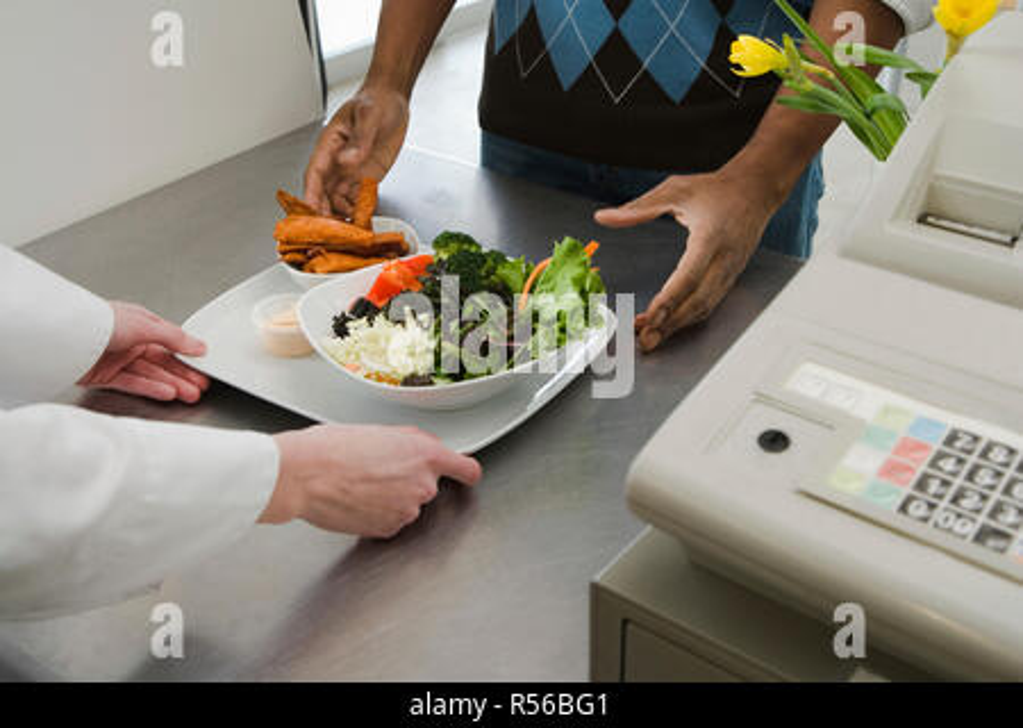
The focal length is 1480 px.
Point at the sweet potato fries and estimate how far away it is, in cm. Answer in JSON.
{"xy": [335, 235], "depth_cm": 147.6}
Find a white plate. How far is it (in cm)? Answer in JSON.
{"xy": [344, 394], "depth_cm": 135.6}
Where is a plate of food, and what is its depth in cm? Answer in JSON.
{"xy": [458, 321], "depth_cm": 131.6}
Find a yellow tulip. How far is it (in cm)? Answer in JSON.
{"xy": [755, 55], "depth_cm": 122.7}
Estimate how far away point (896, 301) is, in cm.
103.2
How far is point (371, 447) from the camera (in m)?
1.210
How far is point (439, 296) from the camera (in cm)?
134.6
